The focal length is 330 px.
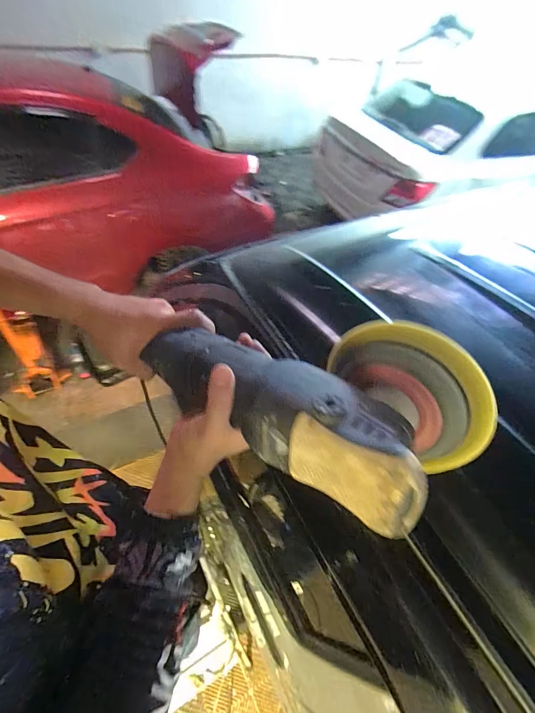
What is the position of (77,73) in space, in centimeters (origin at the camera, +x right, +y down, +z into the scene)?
(-118.1, -175.3, 205.6)

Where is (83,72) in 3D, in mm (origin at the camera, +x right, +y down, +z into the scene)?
(-1148, -1767, 2063)

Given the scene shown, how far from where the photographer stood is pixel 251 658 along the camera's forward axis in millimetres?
1631

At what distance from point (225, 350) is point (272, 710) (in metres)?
2.05

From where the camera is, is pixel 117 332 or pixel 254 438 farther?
pixel 117 332

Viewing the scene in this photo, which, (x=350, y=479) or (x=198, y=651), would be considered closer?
(x=350, y=479)

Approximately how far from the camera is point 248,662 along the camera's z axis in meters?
1.62

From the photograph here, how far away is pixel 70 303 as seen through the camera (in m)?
0.36

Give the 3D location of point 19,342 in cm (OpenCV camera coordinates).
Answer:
(-176.5, -9.7, 235.9)

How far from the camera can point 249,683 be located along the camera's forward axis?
5.212 feet

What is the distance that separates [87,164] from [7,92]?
451 millimetres

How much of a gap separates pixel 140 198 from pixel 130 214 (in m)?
0.13

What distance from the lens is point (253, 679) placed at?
1594 millimetres

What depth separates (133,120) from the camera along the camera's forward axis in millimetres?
2120

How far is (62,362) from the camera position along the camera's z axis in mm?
2456

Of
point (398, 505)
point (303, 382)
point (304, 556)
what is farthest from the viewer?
point (304, 556)

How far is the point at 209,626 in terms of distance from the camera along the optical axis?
1306mm

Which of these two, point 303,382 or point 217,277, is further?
point 217,277

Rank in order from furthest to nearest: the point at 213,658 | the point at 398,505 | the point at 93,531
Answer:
1. the point at 213,658
2. the point at 93,531
3. the point at 398,505

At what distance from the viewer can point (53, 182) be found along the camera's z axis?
6.940 feet

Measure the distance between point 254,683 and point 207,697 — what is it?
8.87 inches

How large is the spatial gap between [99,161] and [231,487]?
2.20m

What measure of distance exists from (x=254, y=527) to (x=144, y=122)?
8.395ft
